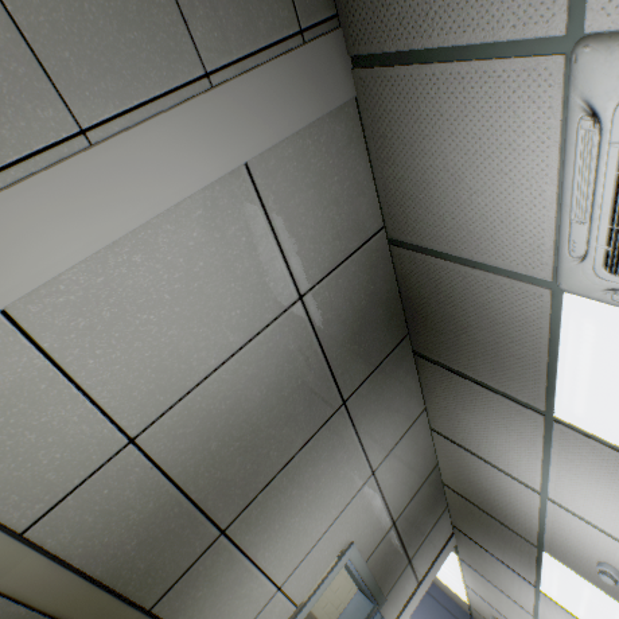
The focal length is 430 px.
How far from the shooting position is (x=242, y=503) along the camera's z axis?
2.48 m

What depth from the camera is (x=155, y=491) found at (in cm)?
205

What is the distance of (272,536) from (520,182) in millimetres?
2459

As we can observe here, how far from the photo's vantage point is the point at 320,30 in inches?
70.6

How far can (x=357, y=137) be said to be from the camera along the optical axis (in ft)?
7.03

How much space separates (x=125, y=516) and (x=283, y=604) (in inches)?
68.2

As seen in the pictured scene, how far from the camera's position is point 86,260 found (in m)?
1.51

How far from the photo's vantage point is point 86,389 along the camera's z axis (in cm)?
167

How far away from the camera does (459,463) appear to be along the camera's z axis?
3829mm

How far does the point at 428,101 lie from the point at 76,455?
200 cm

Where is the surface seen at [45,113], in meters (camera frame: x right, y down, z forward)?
(-0.78, -0.59, 1.29)

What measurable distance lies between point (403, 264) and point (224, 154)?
1.33 m

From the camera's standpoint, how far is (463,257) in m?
2.18

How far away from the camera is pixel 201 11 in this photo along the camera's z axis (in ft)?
4.81

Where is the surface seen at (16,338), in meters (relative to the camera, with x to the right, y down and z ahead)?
(-0.95, 0.09, 1.46)

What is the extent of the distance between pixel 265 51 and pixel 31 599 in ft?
7.56

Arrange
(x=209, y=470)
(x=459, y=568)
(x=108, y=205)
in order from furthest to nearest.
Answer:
(x=459, y=568) > (x=209, y=470) > (x=108, y=205)

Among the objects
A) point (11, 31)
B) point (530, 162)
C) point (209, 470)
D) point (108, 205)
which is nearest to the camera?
point (11, 31)

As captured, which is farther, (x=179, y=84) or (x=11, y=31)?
(x=179, y=84)

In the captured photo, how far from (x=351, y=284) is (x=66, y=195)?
152 centimetres

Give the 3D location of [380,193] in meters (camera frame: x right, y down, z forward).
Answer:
(0.39, -0.65, 2.33)

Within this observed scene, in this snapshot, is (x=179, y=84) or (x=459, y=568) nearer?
(x=179, y=84)
